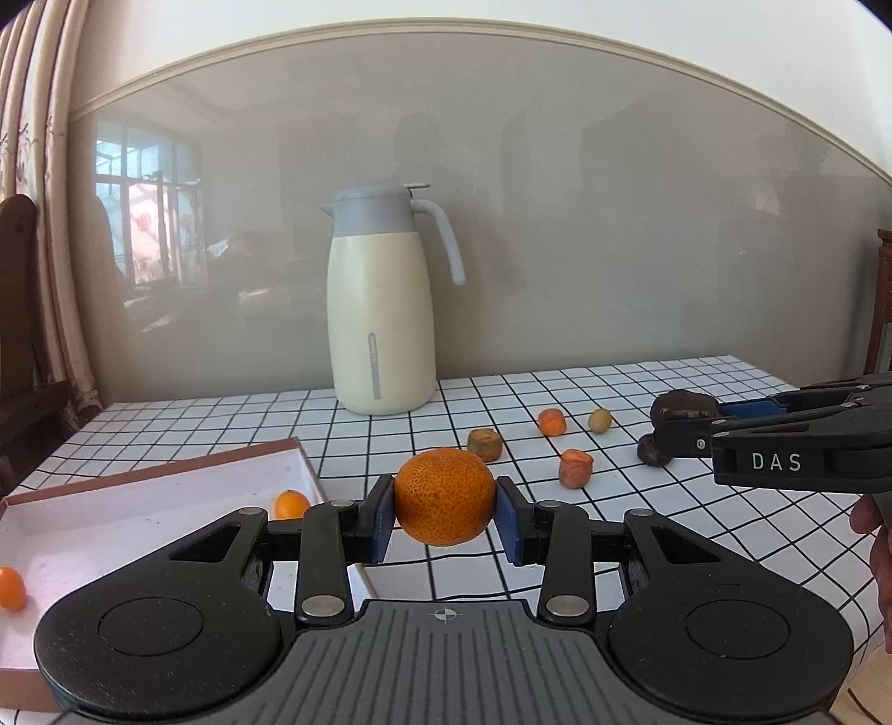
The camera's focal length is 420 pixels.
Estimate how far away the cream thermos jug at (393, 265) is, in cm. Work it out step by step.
Actual span ≈ 26.8 cm
Edge pixels: (389, 185), (402, 412)
Span in the image = √((402 - 389)² + (412 - 185)²) = 227 px
Distance = focal length · actual span / span in the image = 420 · 26.8 / 227 = 49.6 cm
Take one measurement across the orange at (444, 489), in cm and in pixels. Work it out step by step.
Actual span ≈ 3.4 cm
Edge pixels: (444, 448), (444, 545)
Span in the image = 545 - 448 = 97 px
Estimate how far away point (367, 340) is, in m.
0.467
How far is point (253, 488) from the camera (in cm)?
34.4
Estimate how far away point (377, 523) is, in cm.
10.8
